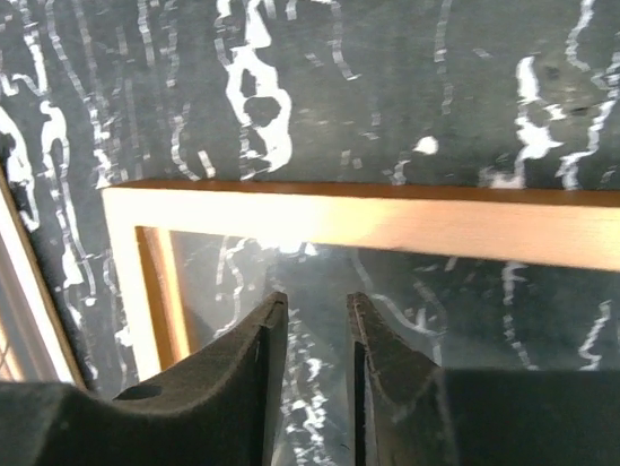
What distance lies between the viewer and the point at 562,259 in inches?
4.46

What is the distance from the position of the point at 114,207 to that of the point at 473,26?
0.488 ft

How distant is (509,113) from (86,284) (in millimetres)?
228

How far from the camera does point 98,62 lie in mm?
214

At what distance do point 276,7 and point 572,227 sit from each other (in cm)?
11.4

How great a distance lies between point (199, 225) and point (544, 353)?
0.402ft

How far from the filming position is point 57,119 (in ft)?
0.79

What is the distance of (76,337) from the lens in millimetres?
288

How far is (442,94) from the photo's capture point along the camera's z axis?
5.49 inches

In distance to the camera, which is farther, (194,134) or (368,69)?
(194,134)

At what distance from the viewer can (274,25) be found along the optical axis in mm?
163

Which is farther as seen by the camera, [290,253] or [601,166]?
[290,253]

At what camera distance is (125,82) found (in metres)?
0.21

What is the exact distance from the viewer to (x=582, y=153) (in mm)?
123

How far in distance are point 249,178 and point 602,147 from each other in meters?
0.12

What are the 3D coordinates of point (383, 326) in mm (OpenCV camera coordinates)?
(17, 21, 109)

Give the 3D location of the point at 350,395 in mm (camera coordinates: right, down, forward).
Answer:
(16, 61, 183)

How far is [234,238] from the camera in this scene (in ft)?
0.65

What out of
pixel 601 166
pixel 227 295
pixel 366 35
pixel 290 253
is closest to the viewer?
pixel 601 166

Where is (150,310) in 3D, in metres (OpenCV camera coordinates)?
(-0.068, 0.033, 0.212)

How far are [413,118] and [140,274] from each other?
12.8 centimetres

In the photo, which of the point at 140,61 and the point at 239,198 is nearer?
the point at 239,198

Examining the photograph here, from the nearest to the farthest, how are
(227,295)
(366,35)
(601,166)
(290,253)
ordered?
1. (601,166)
2. (366,35)
3. (290,253)
4. (227,295)
